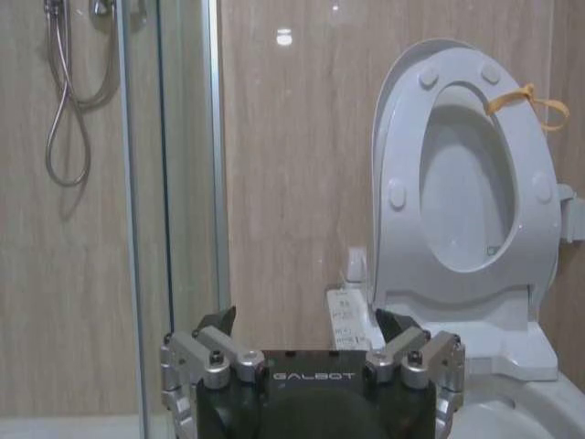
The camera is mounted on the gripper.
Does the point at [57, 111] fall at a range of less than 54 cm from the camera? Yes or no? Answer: no
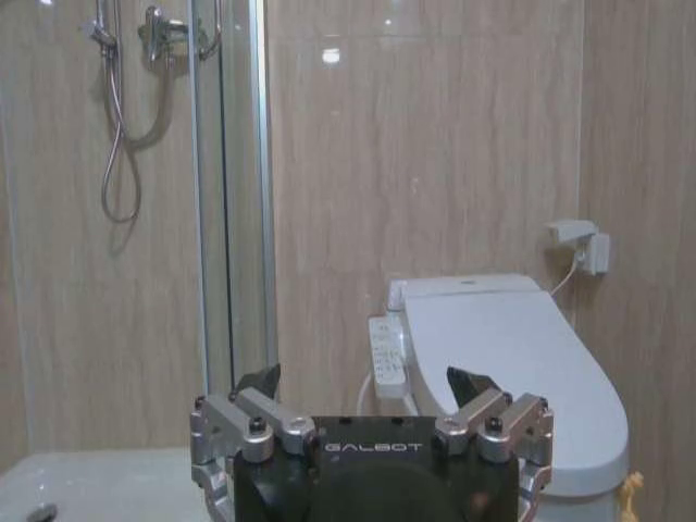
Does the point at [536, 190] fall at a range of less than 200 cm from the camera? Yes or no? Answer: yes
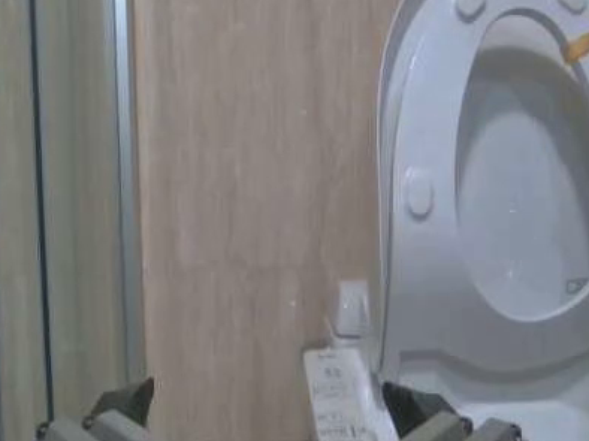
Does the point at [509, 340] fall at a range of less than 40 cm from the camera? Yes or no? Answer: no
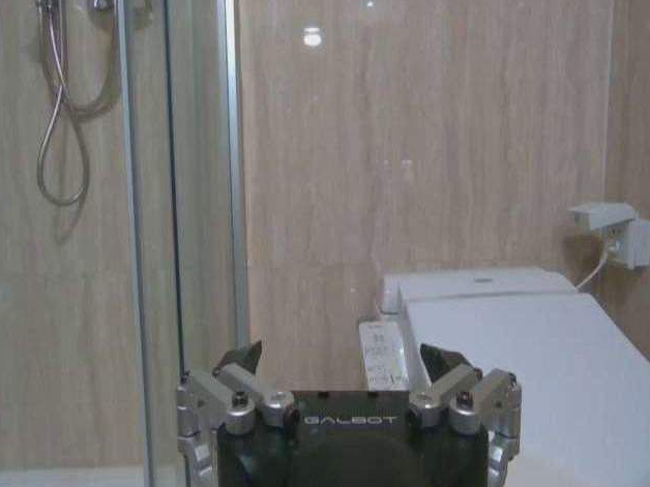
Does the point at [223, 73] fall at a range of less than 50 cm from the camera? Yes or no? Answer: no
